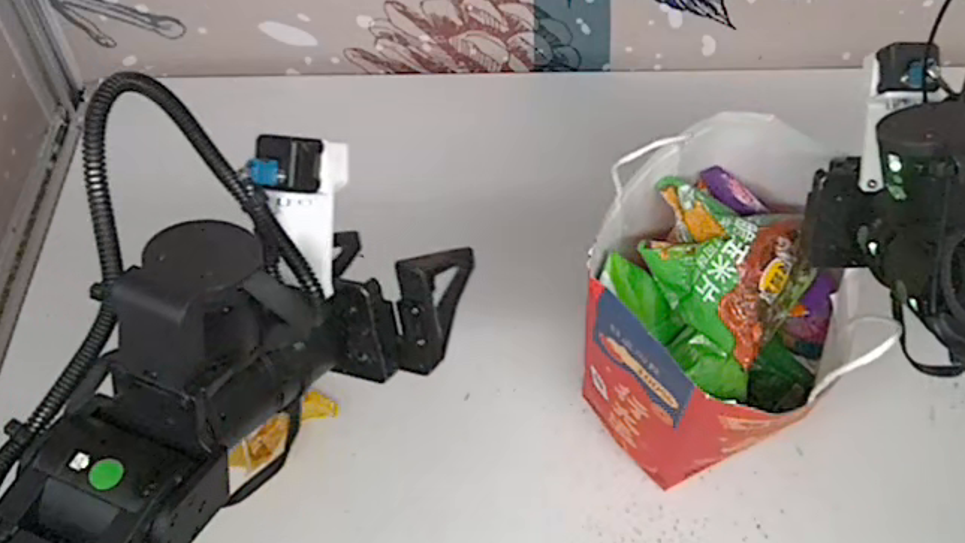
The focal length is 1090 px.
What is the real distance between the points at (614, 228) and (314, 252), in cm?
24.4
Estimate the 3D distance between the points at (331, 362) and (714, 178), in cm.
35.8
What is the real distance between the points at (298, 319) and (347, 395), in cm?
39.3
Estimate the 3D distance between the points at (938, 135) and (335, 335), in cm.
34.8
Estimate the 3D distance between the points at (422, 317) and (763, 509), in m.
0.43
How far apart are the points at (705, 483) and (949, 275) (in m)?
0.42
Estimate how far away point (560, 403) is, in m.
0.97
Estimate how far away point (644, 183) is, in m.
0.79
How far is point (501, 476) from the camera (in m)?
0.96
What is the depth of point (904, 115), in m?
0.60
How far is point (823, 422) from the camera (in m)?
0.96
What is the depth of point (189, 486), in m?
0.51
